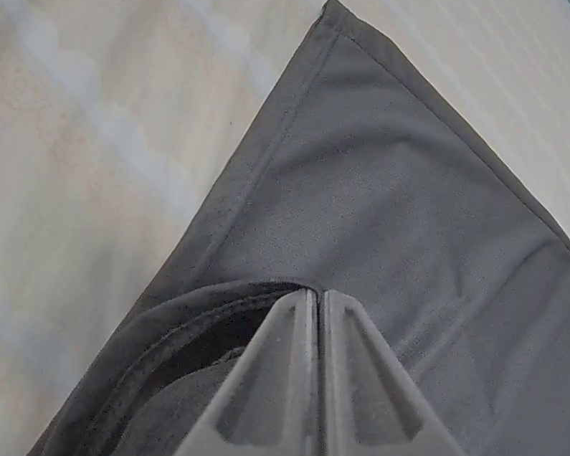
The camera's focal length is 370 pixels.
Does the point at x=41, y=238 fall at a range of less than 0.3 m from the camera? yes
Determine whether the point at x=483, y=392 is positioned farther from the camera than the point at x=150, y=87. yes
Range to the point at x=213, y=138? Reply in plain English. 0.164 m or so.
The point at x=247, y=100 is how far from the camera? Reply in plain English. 0.175 m, roughly.
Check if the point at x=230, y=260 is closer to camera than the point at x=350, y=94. yes
